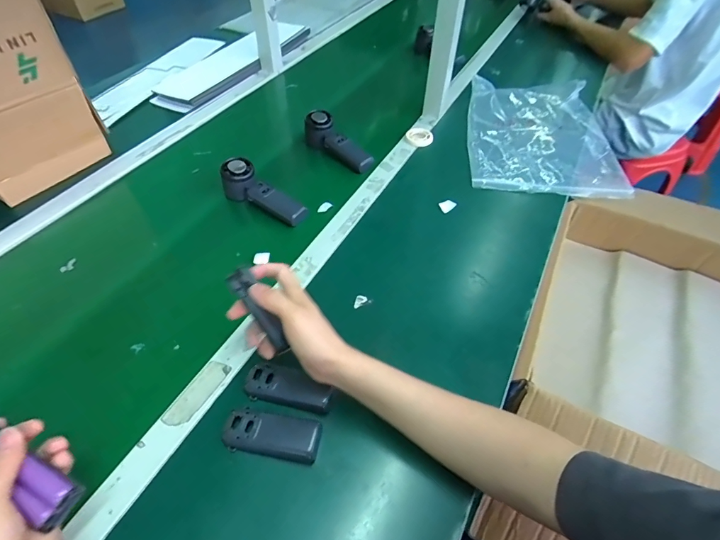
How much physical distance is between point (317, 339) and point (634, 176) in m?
1.62

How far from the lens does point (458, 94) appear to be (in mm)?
905

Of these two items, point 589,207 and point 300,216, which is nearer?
point 300,216

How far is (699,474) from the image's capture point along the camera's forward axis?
452 mm

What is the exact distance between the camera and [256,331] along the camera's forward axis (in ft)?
1.49

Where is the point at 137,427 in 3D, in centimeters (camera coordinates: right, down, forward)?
(-31.6, 22.5, 57.5)

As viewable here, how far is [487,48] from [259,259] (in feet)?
2.64

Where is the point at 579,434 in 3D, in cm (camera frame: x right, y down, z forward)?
(26.4, 19.7, 48.5)

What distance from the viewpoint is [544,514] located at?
0.36 meters

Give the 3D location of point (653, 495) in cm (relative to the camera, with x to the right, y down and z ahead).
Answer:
(21.8, 16.7, 30.0)

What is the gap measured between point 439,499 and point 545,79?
1383mm

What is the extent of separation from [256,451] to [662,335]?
0.66 m

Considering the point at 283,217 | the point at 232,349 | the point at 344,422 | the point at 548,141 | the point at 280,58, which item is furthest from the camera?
the point at 280,58

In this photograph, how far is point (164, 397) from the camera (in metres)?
0.60

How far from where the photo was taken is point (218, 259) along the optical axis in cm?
62.9

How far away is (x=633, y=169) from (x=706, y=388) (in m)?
1.12

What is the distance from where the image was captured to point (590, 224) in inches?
29.60

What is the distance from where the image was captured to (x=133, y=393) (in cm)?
58.5

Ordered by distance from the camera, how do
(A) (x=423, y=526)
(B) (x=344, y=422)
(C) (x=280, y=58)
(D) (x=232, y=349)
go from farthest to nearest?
1. (C) (x=280, y=58)
2. (D) (x=232, y=349)
3. (B) (x=344, y=422)
4. (A) (x=423, y=526)

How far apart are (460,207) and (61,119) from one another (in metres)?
0.69

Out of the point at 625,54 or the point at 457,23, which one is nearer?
the point at 457,23

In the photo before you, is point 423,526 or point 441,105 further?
point 441,105

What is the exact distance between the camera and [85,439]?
549 millimetres
